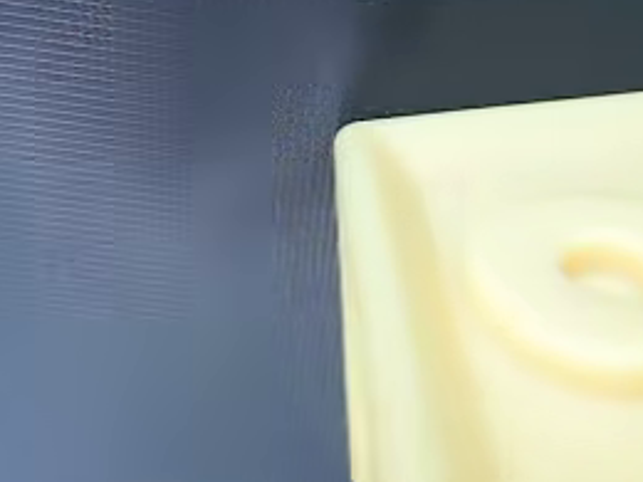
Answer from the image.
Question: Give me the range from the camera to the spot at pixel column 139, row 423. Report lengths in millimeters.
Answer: 184 mm.

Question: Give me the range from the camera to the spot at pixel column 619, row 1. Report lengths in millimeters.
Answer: 147 mm.

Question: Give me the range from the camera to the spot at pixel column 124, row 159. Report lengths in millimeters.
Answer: 154 mm.

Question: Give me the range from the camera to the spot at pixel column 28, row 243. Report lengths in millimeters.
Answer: 161 mm.

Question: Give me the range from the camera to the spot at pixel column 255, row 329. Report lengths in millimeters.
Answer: 174 mm.

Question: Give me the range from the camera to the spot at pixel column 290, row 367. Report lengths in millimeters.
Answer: 179 mm.

